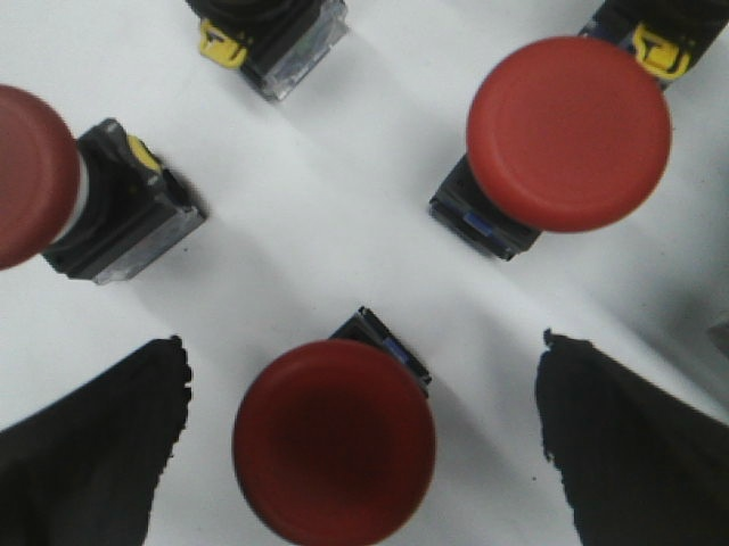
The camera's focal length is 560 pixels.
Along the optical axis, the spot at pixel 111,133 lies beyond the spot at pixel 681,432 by 7.1cm.
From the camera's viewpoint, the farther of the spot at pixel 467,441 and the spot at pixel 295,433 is the spot at pixel 467,441.
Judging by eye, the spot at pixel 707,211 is 17.6cm from the camera.
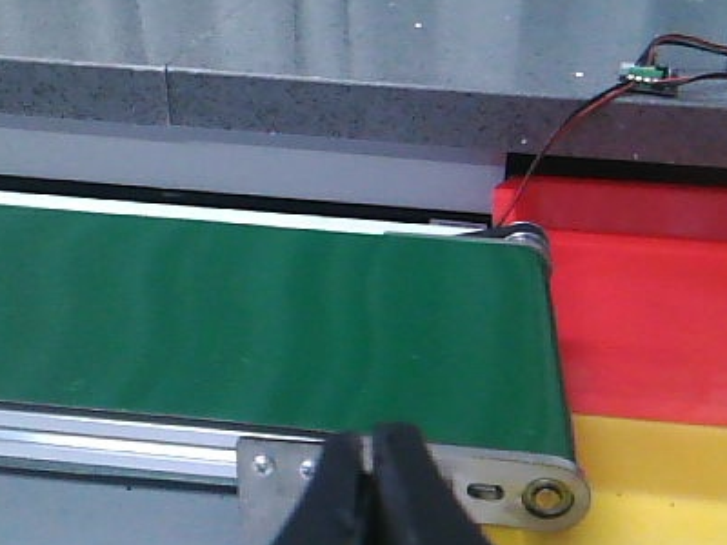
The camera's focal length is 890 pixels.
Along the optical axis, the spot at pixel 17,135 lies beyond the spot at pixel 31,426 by 30.5cm.
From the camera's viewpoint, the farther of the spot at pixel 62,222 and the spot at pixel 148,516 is the spot at pixel 62,222.
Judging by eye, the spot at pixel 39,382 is 31.3cm from the camera.
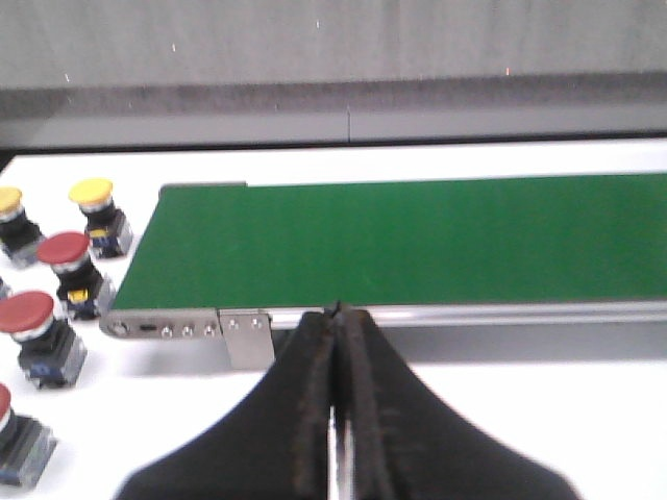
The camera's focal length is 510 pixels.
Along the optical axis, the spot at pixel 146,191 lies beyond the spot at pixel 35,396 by 19.3cm.
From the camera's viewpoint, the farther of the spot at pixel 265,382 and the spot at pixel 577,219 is the spot at pixel 577,219.
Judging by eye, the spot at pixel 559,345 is 39.8cm from the camera.
